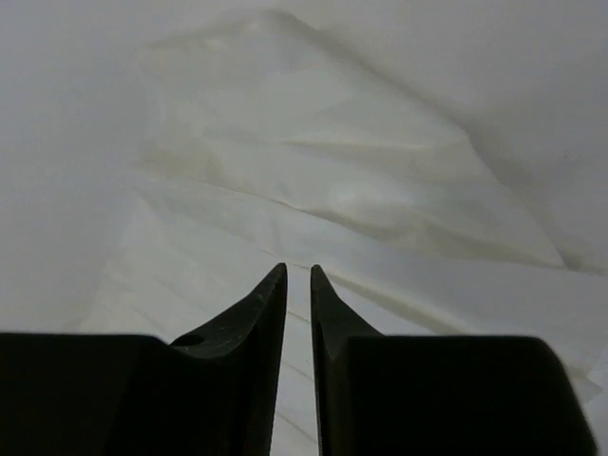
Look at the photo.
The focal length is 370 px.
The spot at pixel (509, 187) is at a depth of 10.5 inches.
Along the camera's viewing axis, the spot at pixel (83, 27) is 11.8 inches out.
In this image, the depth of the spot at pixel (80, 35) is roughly 11.9 inches.
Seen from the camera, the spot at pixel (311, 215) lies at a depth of 11.3 inches.
